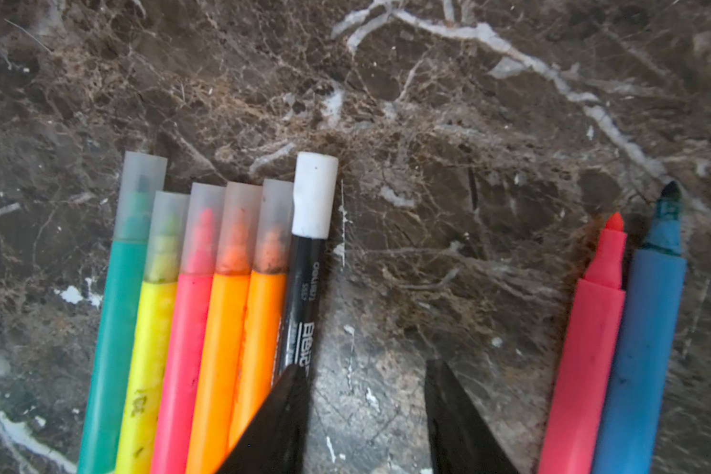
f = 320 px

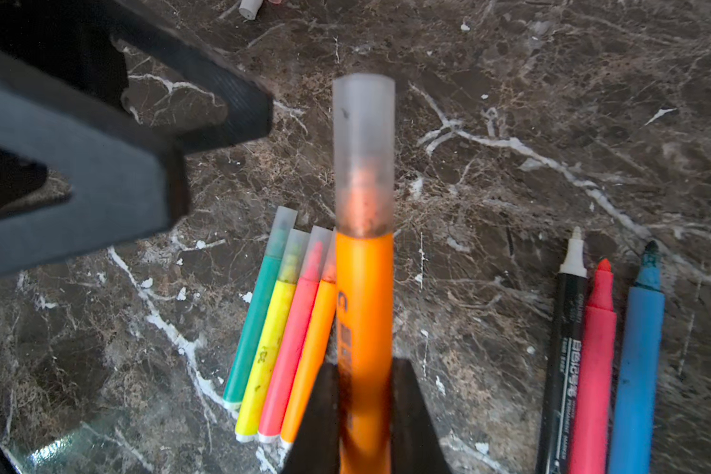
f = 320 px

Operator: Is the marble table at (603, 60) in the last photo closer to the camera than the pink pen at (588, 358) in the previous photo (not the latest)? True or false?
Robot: false
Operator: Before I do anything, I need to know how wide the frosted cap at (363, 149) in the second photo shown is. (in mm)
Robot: 15
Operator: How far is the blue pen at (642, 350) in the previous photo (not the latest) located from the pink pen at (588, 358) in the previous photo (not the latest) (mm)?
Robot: 19
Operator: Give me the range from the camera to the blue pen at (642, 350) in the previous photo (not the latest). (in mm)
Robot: 116
